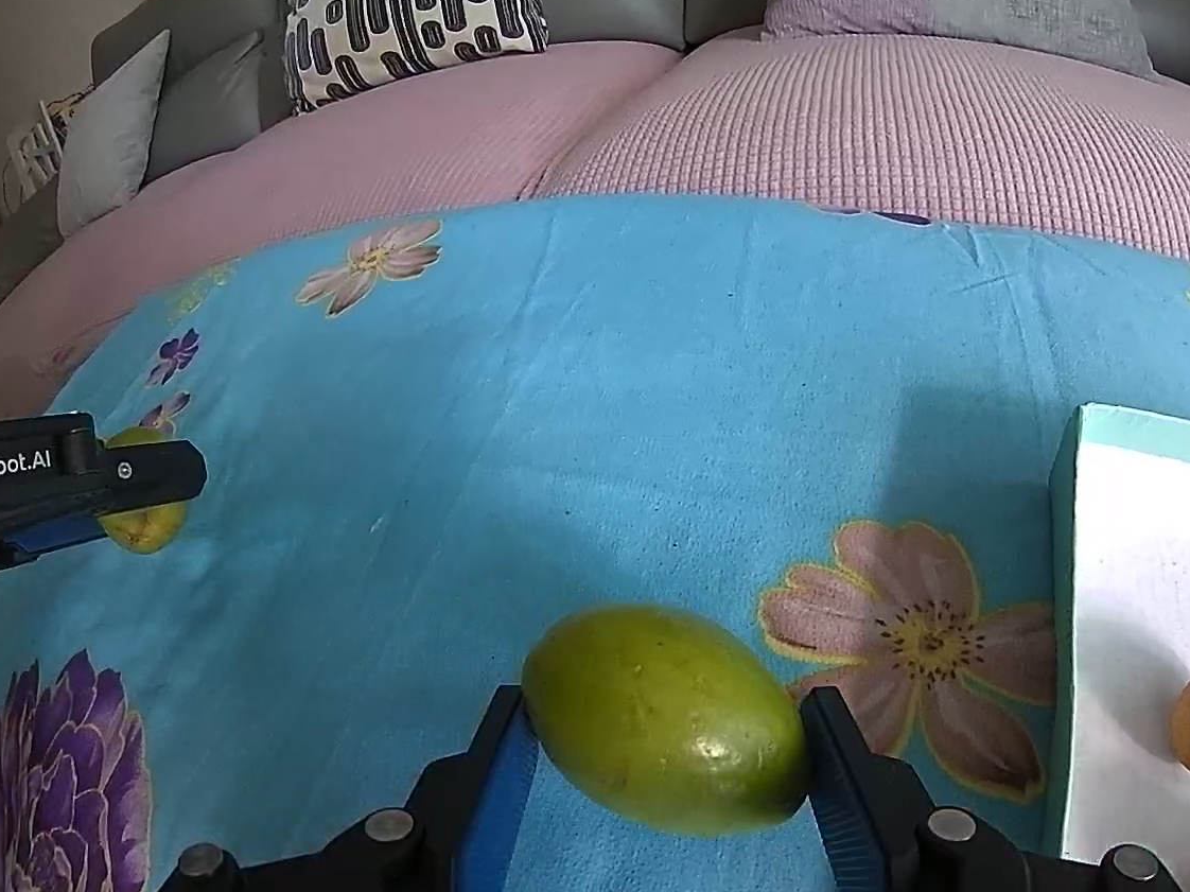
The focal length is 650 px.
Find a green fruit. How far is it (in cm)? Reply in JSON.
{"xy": [655, 707], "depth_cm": 9.7}
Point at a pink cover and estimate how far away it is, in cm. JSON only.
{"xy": [904, 124], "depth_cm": 31.7}
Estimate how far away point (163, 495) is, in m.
0.155
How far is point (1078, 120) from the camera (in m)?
0.305
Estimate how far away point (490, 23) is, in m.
0.567
